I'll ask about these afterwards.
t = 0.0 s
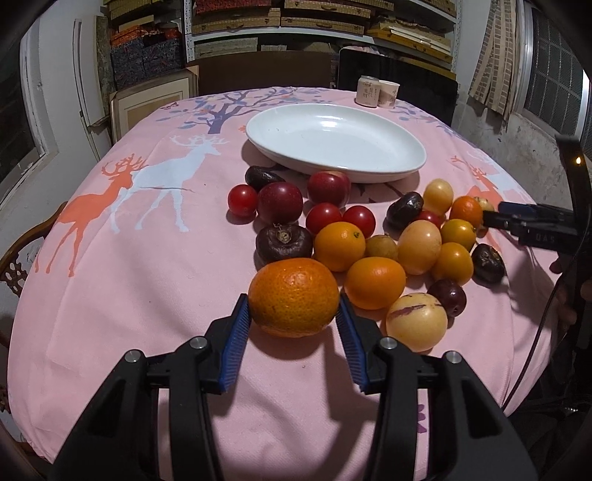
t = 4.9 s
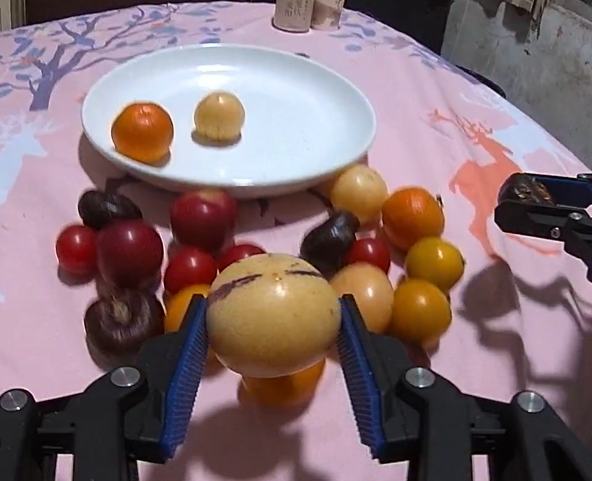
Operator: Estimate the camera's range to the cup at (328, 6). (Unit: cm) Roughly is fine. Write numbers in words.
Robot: Fifty-eight centimetres.
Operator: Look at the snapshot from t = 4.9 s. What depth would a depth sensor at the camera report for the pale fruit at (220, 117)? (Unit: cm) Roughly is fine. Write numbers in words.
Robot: Twenty-nine centimetres.
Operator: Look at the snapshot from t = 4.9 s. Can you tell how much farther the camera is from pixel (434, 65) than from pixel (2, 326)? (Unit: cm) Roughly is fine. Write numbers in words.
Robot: Thirty-nine centimetres.
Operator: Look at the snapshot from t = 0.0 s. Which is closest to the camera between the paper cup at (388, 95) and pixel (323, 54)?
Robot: The paper cup at (388, 95).
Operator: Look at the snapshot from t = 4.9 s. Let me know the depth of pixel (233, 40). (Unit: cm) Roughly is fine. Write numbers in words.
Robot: Fifty-one centimetres.
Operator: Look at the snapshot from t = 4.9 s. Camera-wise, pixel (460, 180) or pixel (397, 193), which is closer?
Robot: Pixel (397, 193).
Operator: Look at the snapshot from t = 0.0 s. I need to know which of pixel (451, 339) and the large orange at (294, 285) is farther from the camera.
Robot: Pixel (451, 339).
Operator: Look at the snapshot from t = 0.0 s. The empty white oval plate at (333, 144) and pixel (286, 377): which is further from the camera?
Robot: The empty white oval plate at (333, 144).
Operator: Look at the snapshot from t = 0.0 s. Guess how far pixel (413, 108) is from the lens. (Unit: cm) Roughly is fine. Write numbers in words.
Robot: Fifty-eight centimetres.
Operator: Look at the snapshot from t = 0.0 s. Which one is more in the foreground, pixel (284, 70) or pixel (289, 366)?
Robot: Pixel (289, 366).
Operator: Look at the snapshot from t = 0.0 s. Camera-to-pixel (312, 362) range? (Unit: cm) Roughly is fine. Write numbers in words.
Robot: Twelve centimetres.
